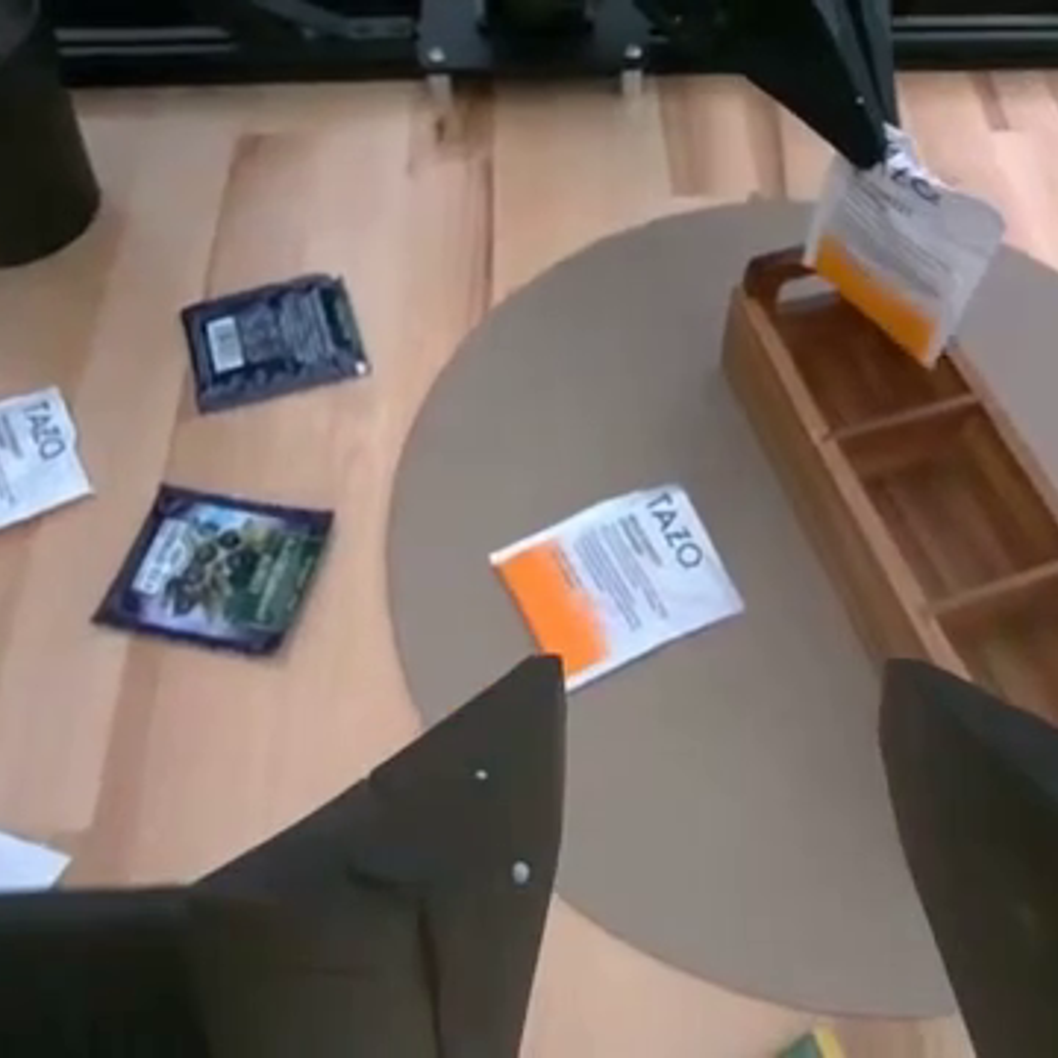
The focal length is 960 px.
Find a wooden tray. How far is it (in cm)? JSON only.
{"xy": [988, 524], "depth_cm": 39.3}
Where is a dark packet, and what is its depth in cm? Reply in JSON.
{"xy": [213, 586], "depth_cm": 37.4}
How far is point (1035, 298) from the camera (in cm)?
47.1
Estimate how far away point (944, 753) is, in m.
0.088
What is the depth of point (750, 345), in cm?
40.5
